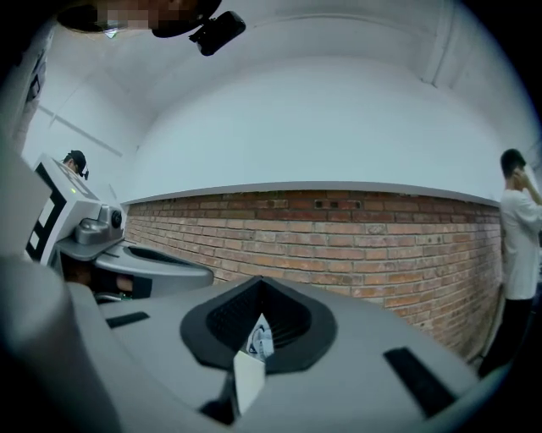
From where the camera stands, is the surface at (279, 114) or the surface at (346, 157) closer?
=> Weighing the surface at (279, 114) against the surface at (346, 157) for camera distance, the nearer is the surface at (346, 157).
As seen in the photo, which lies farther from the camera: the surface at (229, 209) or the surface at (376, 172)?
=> In terms of distance to the camera, between the surface at (229, 209) and the surface at (376, 172) the larger belongs to the surface at (229, 209).
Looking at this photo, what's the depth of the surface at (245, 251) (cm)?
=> The surface at (245, 251) lies at roughly 63.6 centimeters from the camera.
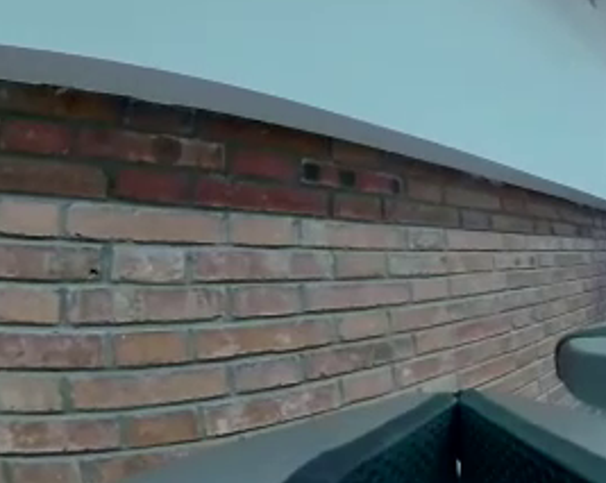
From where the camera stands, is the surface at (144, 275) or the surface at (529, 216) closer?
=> Weighing the surface at (144, 275) against the surface at (529, 216) for camera distance, the nearer is the surface at (144, 275).
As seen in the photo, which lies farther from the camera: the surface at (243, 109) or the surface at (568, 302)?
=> In terms of distance to the camera, between the surface at (243, 109) and the surface at (568, 302) the larger belongs to the surface at (568, 302).
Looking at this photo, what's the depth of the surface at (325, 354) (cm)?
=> The surface at (325, 354) lies at roughly 60.0 centimeters from the camera.
